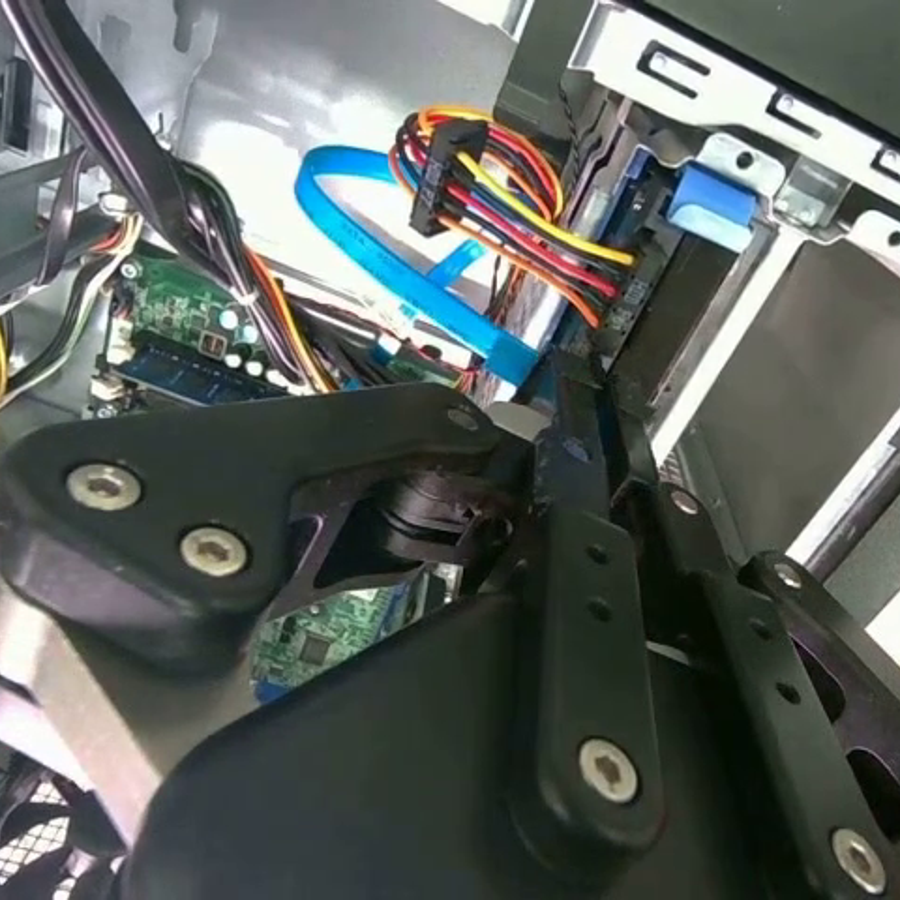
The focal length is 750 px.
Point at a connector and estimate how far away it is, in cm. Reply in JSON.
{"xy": [460, 135], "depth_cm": 15.2}
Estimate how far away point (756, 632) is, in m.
0.093
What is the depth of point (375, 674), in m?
0.071
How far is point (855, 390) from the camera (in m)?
0.207
